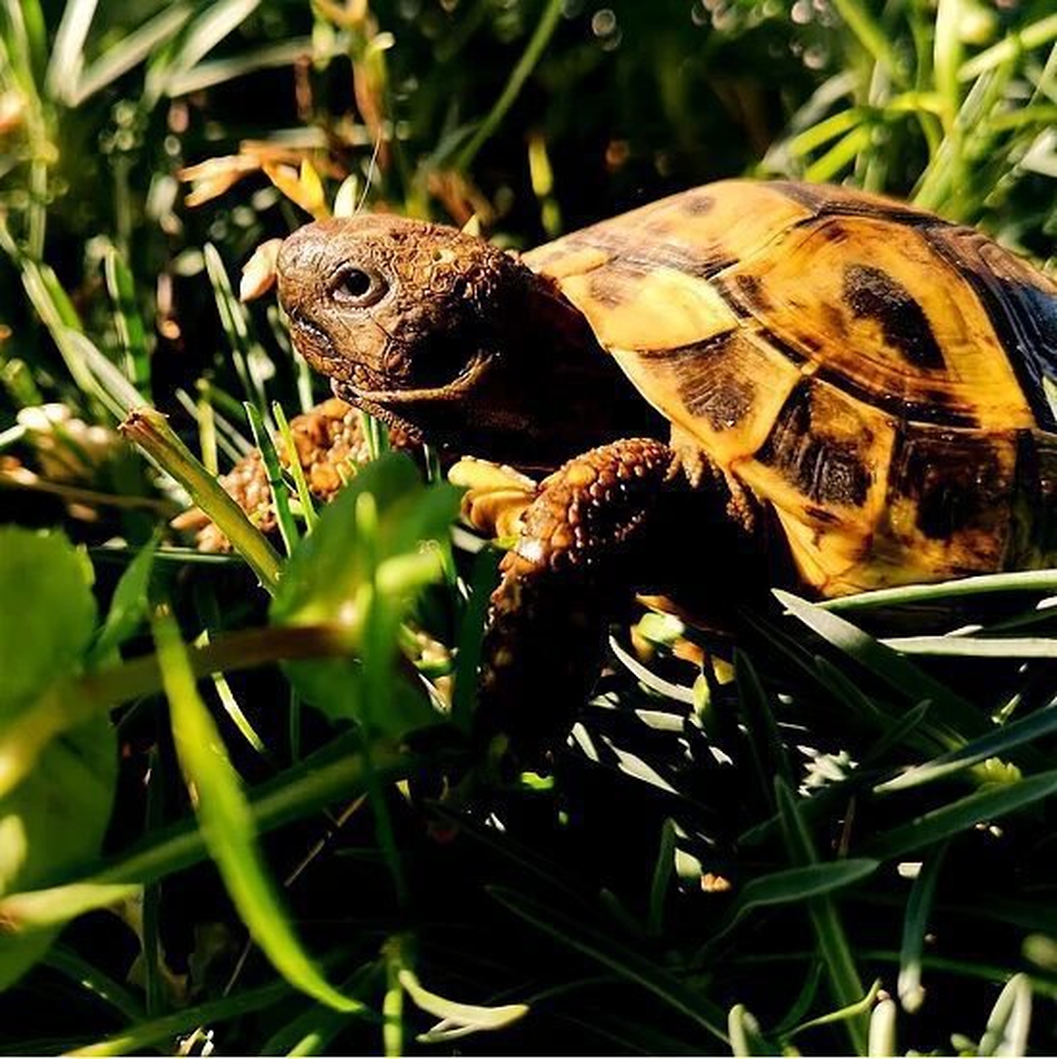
Input: Figure out the length of the green leaf at (233, 829). Give it in cm. Tell me briefly.
Output: From one end to the other, the green leaf at (233, 829) is roughly 4.6 centimetres.
